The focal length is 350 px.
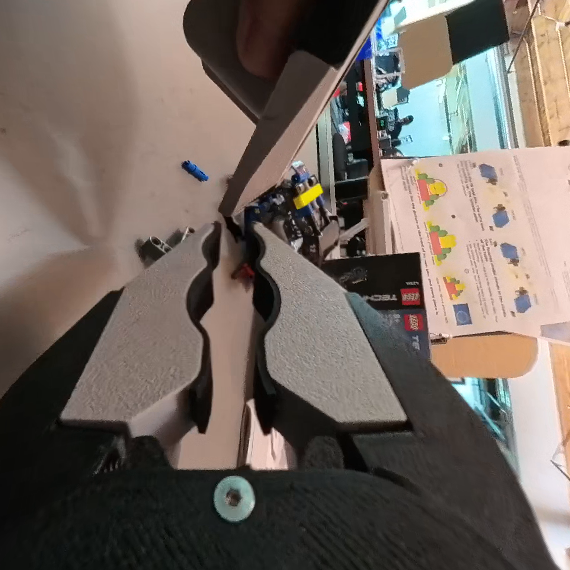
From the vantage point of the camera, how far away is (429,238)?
571 mm

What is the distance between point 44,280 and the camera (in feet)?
0.381

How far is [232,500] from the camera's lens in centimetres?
5.5

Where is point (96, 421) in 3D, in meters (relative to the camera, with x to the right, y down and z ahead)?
(-0.035, 0.025, 0.061)

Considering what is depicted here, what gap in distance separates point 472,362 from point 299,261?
53.8 centimetres

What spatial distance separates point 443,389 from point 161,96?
7.90 inches

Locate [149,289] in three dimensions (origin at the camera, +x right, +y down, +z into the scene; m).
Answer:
(-0.037, 0.001, 0.091)

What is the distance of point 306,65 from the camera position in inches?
4.05

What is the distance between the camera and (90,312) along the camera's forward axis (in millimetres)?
81

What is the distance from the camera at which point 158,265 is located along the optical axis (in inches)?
3.91

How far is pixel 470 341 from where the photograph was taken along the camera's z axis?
0.568m

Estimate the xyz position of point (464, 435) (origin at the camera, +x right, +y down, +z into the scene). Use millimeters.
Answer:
(30, 26, 70)

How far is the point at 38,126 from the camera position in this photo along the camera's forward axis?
0.113 m

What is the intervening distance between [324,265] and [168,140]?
12.47 inches

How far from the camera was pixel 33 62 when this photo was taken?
112 mm
